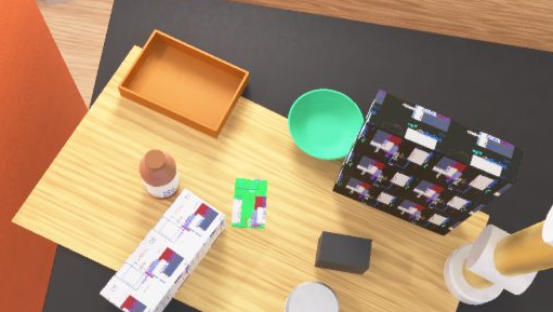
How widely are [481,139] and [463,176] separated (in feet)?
0.185

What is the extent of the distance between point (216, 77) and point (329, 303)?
0.446 metres

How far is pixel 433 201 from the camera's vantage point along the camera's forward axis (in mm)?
910

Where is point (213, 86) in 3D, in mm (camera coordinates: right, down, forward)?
(-109, -121, 1090)

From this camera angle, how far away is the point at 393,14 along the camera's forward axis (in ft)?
4.451

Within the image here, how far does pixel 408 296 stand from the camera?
97.9 cm

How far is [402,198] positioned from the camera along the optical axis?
0.946 meters

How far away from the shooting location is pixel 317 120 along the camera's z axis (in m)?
1.081

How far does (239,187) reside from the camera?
1.027m

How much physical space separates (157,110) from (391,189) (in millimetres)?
419

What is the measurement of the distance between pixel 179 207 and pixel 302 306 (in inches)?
9.47

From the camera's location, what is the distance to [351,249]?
3.105 ft

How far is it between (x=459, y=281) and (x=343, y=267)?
19.4 centimetres

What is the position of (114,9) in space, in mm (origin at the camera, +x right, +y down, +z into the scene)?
(-288, -263, 1138)

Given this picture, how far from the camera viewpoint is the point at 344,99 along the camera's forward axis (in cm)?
107.7

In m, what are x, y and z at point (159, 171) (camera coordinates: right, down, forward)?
(-0.171, 0.023, 0.923)

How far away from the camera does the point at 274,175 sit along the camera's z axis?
104.1cm
